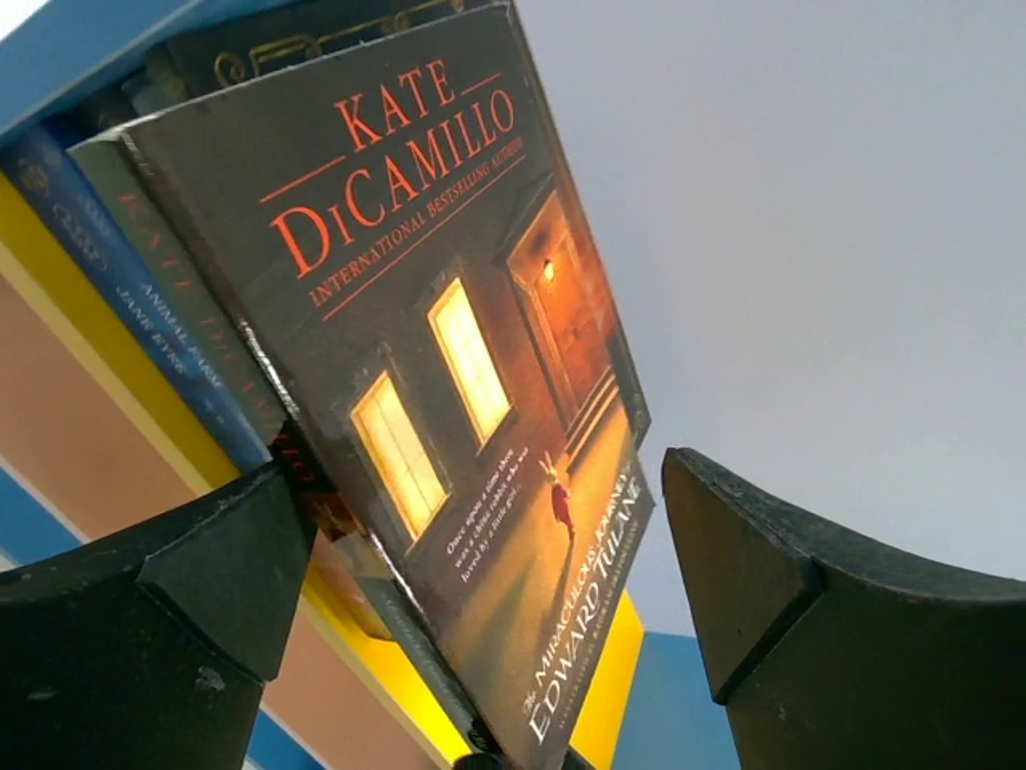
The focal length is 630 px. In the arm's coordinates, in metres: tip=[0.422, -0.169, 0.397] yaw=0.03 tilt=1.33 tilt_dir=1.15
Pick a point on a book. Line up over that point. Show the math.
Book: pixel (396, 268)
Where the gripper would land: (453, 464)
Error right in the image ≈ -0.023 m
Error up in the image ≈ 0.043 m
Image right, in the arm's axes = (cos(yaw), sin(yaw)) = (cos(0.03), sin(0.03)) = (1.000, 0.030)
Image up, in the arm's axes = (-sin(yaw), cos(yaw)) = (-0.030, 1.000)
Move = error right * image right + error up * image up = -0.023 * (1.000, 0.030) + 0.043 * (-0.030, 1.000) = (-0.024, 0.042) m
New position = tip + move = (0.422, -0.169) + (-0.024, 0.042) = (0.398, -0.127) m
Distance to move = sqrt((-0.024)^2 + 0.042^2) = 0.048 m
Lined up already (within 0.02 m)? 0.048 >= 0.02, so no
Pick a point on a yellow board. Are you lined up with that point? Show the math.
Yellow board: pixel (37, 265)
Where the gripper would land: (453, 464)
Error right in the image ≈ -0.052 m
Error up in the image ≈ 0.055 m
Image right, in the arm's axes = (cos(yaw), sin(yaw)) = (cos(0.03), sin(0.03)) = (1.000, 0.030)
Image up, in the arm's axes = (-sin(yaw), cos(yaw)) = (-0.030, 1.000)
Move = error right * image right + error up * image up = -0.052 * (1.000, 0.030) + 0.055 * (-0.030, 1.000) = (-0.054, 0.053) m
New position = tip + move = (0.422, -0.169) + (-0.054, 0.053) = (0.368, -0.116) m
Distance to move = sqrt((-0.054)^2 + 0.053^2) = 0.076 m
Lined up (within 0.02 m)? 0.076 >= 0.02, so no
